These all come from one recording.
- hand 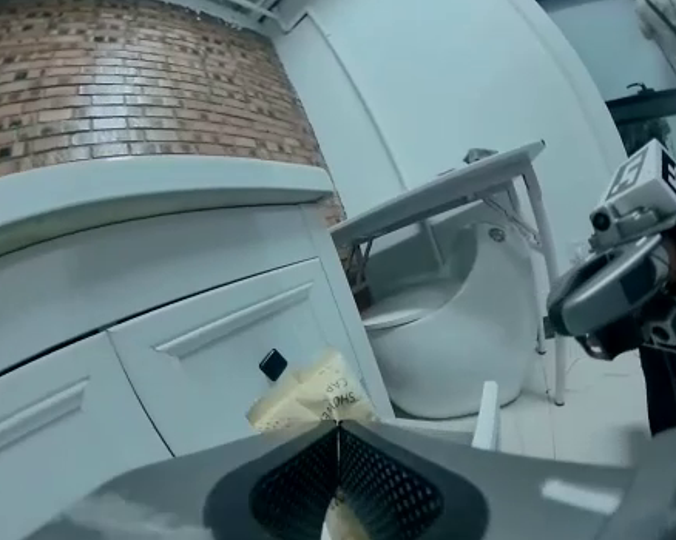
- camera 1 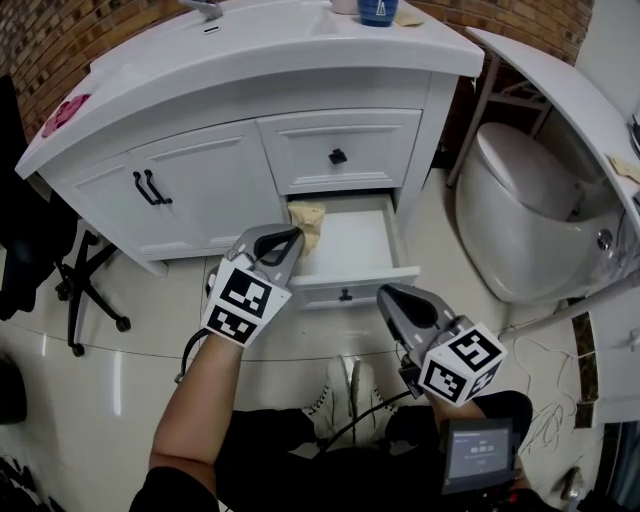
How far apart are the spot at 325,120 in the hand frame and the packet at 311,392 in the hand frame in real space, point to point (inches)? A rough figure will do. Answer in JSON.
{"result_in": 59}
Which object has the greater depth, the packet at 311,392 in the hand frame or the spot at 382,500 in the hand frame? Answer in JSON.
{"result": "packet at 311,392 in the hand frame"}
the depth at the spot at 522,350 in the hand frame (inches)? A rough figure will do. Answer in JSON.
{"result_in": 23}
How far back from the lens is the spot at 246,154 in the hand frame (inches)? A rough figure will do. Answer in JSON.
{"result_in": 35}
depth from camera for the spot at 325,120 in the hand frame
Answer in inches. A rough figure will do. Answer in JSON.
{"result_in": 50}
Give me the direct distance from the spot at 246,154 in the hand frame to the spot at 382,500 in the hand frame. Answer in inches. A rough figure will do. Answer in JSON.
{"result_in": 43}
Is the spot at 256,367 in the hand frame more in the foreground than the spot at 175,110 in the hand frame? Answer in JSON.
{"result": true}
